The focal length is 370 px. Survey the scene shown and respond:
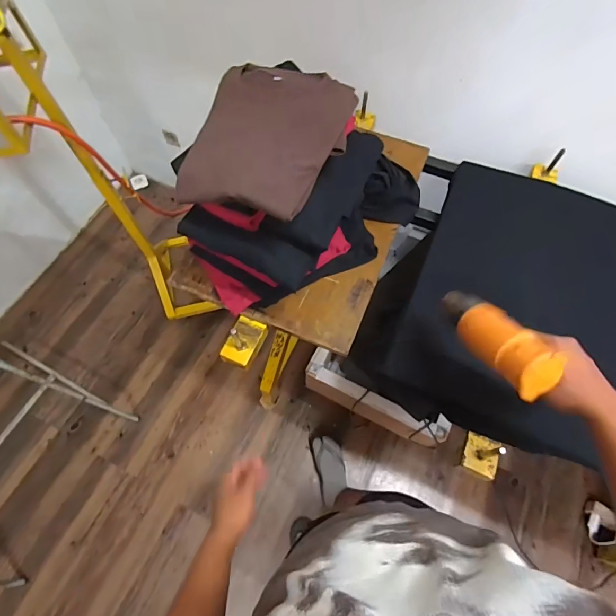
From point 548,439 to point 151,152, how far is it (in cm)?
219.6

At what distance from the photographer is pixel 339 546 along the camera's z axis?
15.23 inches

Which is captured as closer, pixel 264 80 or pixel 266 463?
pixel 264 80

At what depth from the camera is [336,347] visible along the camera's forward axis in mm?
717

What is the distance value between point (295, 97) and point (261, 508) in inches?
52.78

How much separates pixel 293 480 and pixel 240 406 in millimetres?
345

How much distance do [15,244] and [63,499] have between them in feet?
3.512

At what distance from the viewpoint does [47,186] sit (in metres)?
1.705

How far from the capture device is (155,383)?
1.560 meters

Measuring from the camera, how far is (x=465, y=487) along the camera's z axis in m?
1.357

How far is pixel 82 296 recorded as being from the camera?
65.08 inches

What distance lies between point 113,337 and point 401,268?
1.245 meters

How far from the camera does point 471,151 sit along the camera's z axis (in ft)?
4.071

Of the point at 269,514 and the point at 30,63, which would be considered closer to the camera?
the point at 30,63

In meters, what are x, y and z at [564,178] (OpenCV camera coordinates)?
(0.785, -0.395, 1.135)

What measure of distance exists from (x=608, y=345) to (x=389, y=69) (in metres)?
1.024

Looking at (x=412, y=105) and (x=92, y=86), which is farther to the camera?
(x=92, y=86)

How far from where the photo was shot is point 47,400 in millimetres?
1537

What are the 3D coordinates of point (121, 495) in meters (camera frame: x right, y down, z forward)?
(-0.681, 0.683, 1.353)

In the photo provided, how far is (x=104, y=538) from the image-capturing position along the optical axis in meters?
1.307

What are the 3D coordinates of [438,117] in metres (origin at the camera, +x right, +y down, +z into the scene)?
(0.438, -0.639, 1.248)

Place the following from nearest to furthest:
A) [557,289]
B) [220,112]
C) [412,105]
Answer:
[220,112], [557,289], [412,105]

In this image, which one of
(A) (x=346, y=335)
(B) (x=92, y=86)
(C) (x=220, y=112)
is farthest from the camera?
(B) (x=92, y=86)
